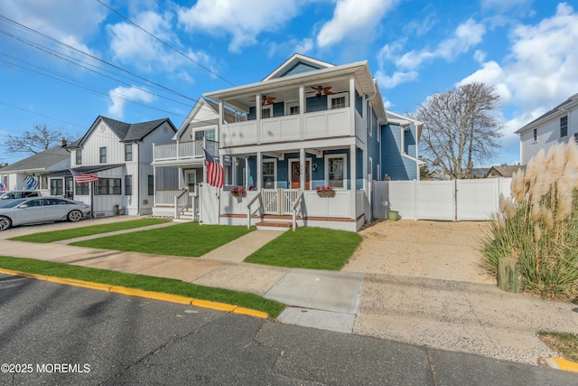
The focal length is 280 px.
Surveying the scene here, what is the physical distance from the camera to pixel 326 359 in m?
3.00

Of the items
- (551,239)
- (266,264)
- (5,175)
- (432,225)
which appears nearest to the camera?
(551,239)

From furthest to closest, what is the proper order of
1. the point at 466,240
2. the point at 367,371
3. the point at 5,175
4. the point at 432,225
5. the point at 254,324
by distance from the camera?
the point at 5,175
the point at 432,225
the point at 466,240
the point at 254,324
the point at 367,371

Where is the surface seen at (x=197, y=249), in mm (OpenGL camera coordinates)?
(-2751, -1680, -8328)

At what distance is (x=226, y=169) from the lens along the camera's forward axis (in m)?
16.2

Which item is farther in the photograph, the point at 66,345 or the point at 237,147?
the point at 237,147

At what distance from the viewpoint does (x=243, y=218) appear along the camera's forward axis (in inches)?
490

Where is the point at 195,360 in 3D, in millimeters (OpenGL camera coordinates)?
(-993, -1774, -2947)

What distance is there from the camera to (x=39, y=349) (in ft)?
10.2

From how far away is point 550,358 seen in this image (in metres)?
2.97

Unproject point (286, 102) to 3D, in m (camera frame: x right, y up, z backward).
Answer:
(-0.12, 4.66, -14.32)

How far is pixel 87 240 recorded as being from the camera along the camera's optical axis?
9.88 m

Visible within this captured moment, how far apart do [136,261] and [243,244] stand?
9.79ft

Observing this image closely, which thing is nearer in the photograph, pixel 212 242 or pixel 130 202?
pixel 212 242

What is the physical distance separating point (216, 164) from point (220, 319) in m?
8.73

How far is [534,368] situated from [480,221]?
1198 cm

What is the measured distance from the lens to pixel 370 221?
13391 mm

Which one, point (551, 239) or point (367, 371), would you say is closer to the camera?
point (367, 371)

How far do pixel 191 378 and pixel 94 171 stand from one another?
2045 centimetres

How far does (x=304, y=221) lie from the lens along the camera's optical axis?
11312 mm

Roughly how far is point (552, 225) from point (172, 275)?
23.6 feet

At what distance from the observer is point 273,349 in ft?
10.5

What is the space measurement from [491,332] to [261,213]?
936cm
